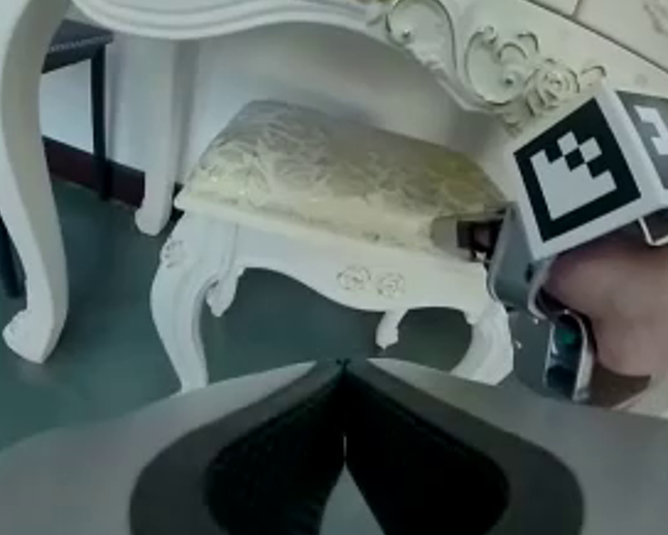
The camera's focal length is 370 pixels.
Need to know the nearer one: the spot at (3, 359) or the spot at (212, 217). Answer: The spot at (212, 217).
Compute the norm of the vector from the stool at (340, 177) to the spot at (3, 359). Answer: 60.1 cm.
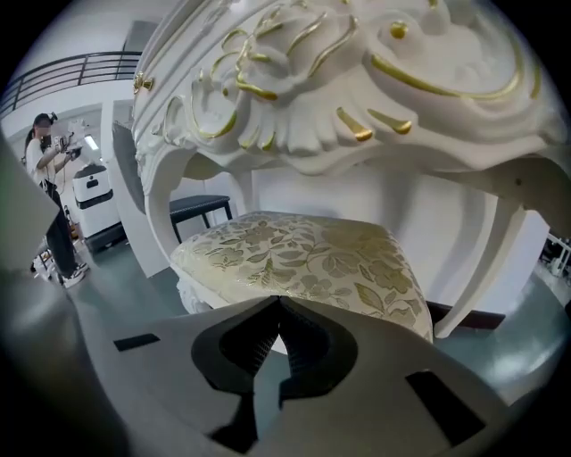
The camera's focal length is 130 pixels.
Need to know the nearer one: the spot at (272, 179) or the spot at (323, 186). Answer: The spot at (323, 186).
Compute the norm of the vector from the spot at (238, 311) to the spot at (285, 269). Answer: 6.5 cm.
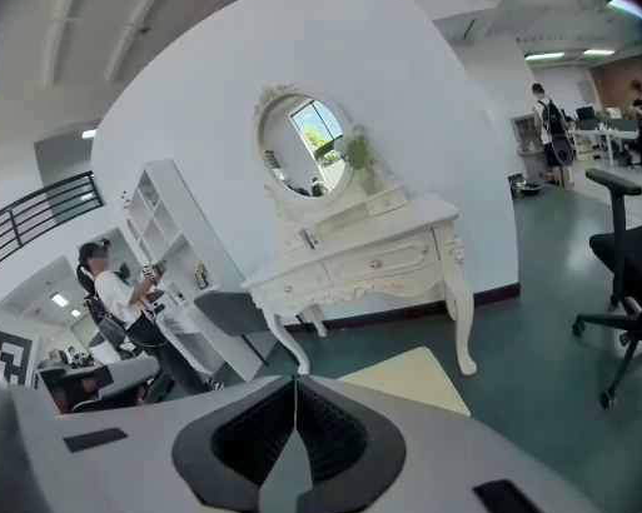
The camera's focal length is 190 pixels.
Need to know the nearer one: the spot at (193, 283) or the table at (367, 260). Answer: The table at (367, 260).
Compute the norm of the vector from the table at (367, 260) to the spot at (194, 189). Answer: 144.8 cm.
